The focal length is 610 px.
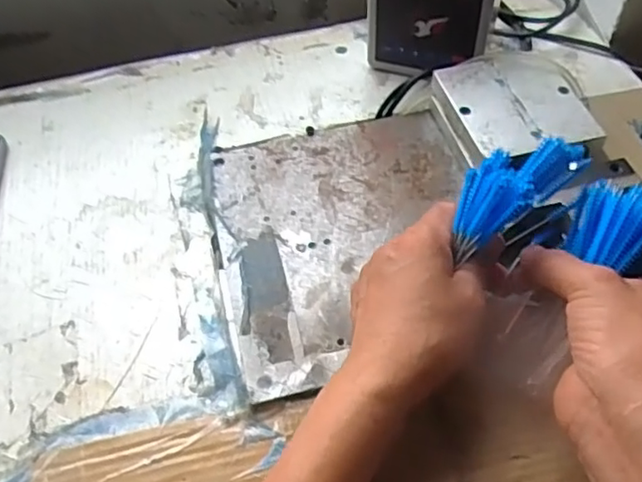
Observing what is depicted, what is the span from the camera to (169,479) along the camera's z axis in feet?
1.17

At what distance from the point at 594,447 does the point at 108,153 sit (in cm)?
44.3

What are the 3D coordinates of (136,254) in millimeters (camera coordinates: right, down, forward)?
(-142, 11, 468)

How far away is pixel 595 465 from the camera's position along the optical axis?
29.1cm

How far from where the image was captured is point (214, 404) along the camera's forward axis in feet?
1.27

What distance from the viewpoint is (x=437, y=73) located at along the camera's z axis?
503 mm

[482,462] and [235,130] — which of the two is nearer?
[482,462]

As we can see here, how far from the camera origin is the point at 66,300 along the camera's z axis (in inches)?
17.53

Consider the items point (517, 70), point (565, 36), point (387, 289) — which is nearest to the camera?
point (387, 289)

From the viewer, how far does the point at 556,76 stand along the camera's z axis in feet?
1.62

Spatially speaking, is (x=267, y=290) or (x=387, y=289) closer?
(x=387, y=289)

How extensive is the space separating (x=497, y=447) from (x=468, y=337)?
78 millimetres

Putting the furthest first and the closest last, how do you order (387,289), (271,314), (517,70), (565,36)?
(565,36) → (517,70) → (271,314) → (387,289)

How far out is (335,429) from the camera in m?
0.30

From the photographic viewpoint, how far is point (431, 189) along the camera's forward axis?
0.48m

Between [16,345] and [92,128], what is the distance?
22.5cm

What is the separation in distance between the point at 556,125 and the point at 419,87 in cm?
13.3

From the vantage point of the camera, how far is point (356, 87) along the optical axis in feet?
1.90

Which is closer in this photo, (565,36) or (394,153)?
(394,153)

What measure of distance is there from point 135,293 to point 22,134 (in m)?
0.23

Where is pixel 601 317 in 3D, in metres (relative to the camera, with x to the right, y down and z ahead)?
(0.139, 0.038, 0.300)

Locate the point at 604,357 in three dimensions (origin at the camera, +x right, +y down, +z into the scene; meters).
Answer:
(0.136, 0.056, 0.291)

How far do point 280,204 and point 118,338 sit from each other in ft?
0.51
